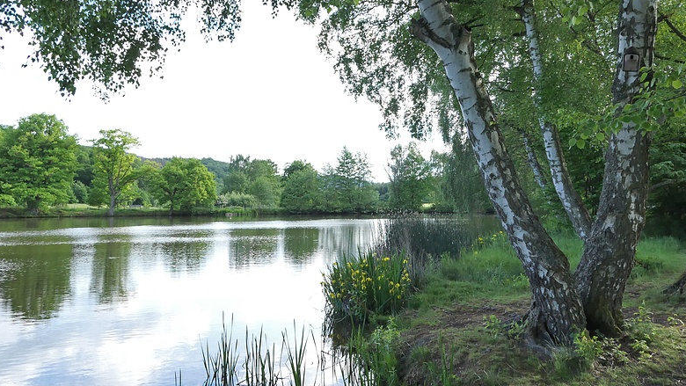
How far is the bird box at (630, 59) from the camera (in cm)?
385.2
